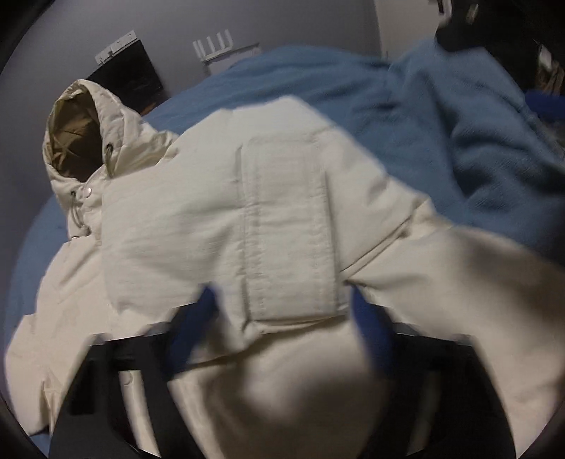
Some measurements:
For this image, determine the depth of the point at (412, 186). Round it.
around 16 centimeters
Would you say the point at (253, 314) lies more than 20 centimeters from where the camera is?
nope
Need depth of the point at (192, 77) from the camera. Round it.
around 111 centimeters
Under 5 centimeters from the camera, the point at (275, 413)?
nope
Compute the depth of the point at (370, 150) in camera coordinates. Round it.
around 19 centimeters
